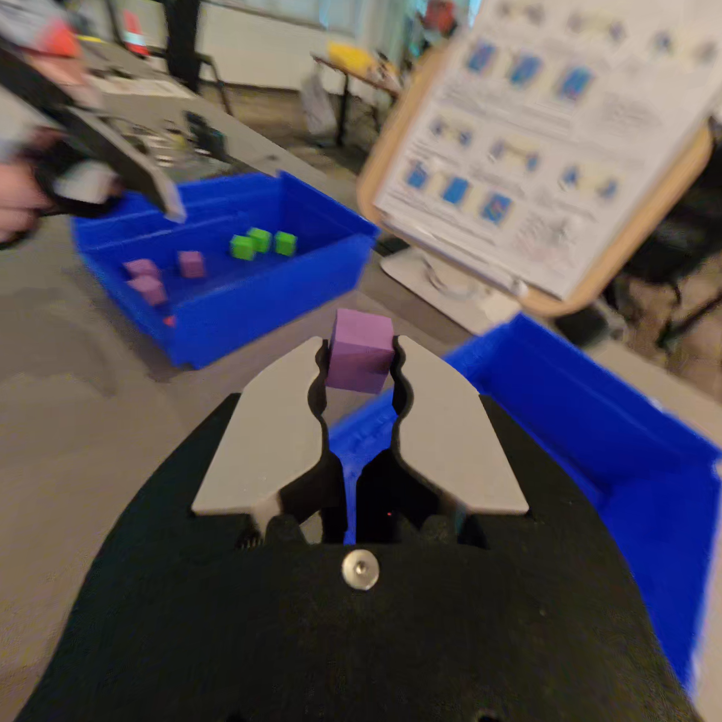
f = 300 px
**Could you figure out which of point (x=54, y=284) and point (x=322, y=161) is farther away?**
point (x=322, y=161)

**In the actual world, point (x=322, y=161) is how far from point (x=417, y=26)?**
167.3 inches

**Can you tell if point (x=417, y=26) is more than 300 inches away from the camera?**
no

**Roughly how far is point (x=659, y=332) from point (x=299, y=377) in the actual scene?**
107.8 inches

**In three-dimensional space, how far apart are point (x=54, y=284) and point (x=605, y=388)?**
25.1 inches

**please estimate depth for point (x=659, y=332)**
78.2 inches

